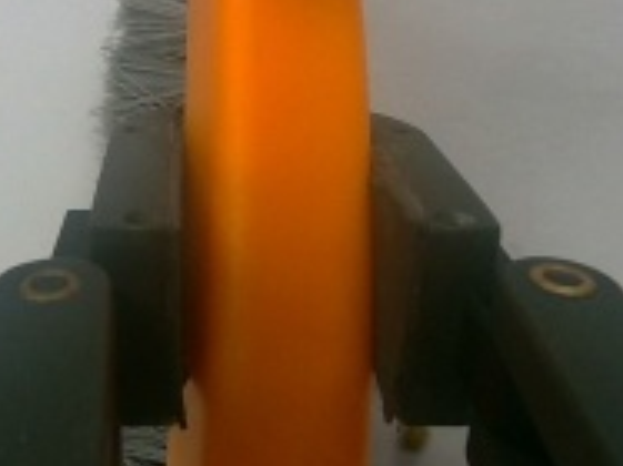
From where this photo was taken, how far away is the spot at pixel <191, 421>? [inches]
3.4 in, roughly.
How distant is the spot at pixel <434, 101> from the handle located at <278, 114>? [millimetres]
The distance is about 67 mm.
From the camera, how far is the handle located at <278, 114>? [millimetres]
About 83 mm from the camera.
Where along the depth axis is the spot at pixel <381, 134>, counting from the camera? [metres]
0.099 m from the camera.
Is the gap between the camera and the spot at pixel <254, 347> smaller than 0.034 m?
no
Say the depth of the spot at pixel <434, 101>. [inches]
I'd say 5.6 in.
